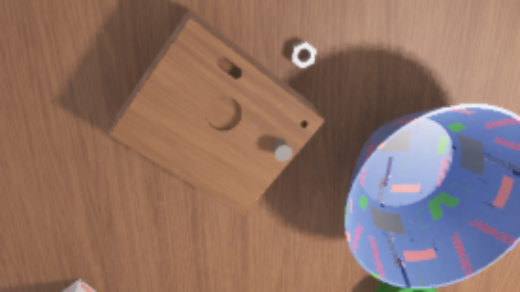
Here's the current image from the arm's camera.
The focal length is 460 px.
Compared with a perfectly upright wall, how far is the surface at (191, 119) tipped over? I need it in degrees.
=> 90 deg.
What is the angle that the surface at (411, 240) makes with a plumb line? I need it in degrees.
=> 25 deg.
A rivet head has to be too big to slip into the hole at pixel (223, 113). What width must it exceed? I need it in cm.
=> 2.5 cm.
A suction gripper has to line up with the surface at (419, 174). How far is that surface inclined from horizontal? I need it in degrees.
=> 0 deg.
